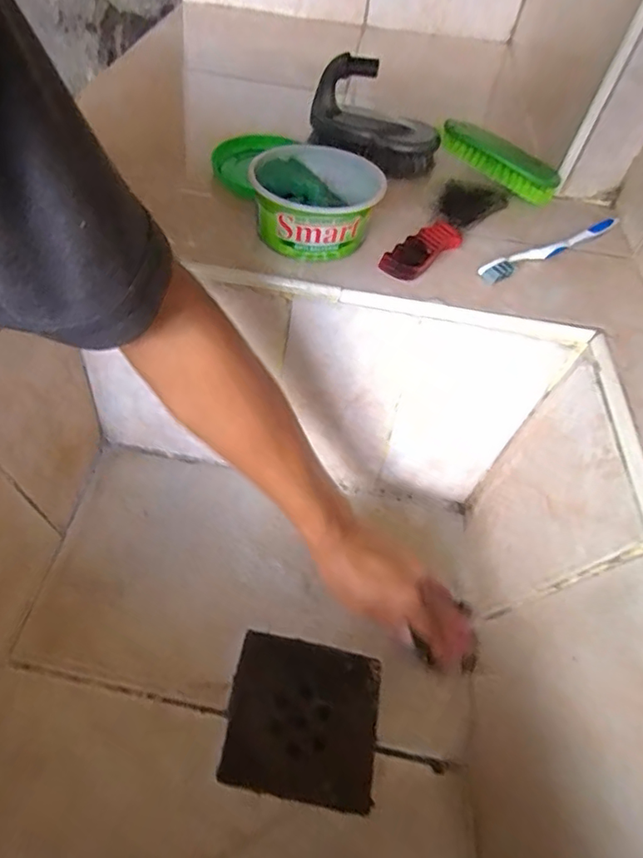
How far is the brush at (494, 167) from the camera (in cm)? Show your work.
Edges: (441, 126), (555, 194)
True size across the view ≈ 13.3 cm
Apparent size = sqrt((555 - 441)^2 + (194 - 126)^2) = 133 px
Focal length ≈ 530 px
Depth = focal length * true size / apparent size = 530 * 13.3 / 133 = 53.0 cm
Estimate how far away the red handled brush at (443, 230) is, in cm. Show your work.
Edges: (386, 274), (492, 185)
True size across the view ≈ 12.4 cm
Apparent size = sqrt((492 - 386)^2 + (274 - 185)^2) = 138 px
Depth = focal length * true size / apparent size = 530 * 12.4 / 138 = 47.6 cm
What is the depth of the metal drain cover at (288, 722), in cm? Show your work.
Edges: (321, 645), (290, 801)
True size across the view ≈ 11.7 cm
Apparent size = sqrt((321 - 290)^2 + (801 - 645)^2) = 159 px
Depth = focal length * true size / apparent size = 530 * 11.7 / 159 = 39.0 cm
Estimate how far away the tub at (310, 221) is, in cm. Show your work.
Edges: (250, 182), (387, 182)
True size across the view ≈ 11.7 cm
Apparent size = 387 - 250 = 137 px
Depth = focal length * true size / apparent size = 530 * 11.7 / 137 = 45.3 cm
